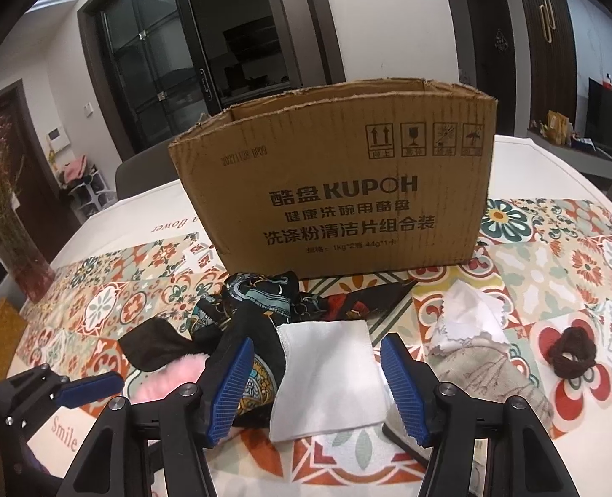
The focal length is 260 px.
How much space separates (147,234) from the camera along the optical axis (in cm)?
42.4

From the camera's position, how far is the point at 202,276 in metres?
0.28

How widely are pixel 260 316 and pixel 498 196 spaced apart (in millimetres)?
341

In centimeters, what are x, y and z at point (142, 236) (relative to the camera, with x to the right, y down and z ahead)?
(-31.1, -2.8, 42.3)

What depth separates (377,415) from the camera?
0.442 ft

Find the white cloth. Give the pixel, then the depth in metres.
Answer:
[328, 379], 0.157 metres

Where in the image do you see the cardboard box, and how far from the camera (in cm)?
[339,181], 16.9 cm

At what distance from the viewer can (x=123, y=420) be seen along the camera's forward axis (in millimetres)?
51

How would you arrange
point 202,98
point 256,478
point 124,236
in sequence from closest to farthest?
point 256,478, point 124,236, point 202,98

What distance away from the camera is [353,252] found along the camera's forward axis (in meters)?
0.21

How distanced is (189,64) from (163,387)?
1.68m

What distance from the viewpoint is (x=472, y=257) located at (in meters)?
0.20

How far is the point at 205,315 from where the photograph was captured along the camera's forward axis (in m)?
0.17

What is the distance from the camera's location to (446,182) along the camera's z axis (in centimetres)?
15.8

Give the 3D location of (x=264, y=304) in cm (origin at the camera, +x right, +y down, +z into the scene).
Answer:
(-2.5, 3.4, 15.4)

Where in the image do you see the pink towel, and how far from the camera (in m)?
(165,379), 0.135 m

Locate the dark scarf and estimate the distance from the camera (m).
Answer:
(253, 304), 0.153 m

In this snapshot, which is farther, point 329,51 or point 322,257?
point 329,51

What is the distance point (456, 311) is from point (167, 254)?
36.6cm

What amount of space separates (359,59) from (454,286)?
126.6 cm

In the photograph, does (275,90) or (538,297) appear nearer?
(538,297)
